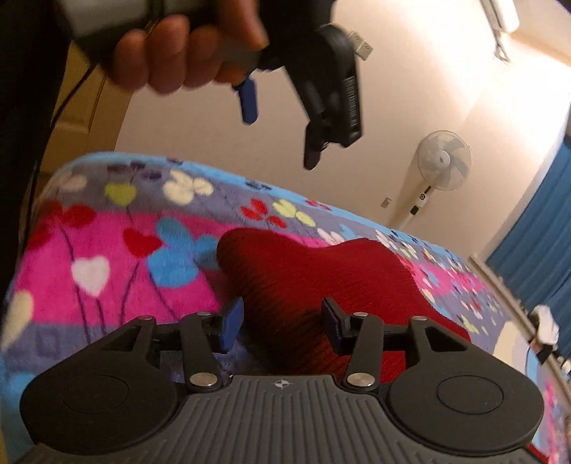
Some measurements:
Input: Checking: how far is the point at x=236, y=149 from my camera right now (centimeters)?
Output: 122.3 centimeters.
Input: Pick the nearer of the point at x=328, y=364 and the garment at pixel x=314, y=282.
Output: The point at x=328, y=364.
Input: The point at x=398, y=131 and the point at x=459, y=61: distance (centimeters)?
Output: 82.4 centimeters.
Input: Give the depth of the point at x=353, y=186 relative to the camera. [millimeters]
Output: 1753 millimeters.
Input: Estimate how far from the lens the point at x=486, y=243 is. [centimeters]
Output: 158.9 centimeters.
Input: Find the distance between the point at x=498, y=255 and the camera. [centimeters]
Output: 192.9 centimeters.
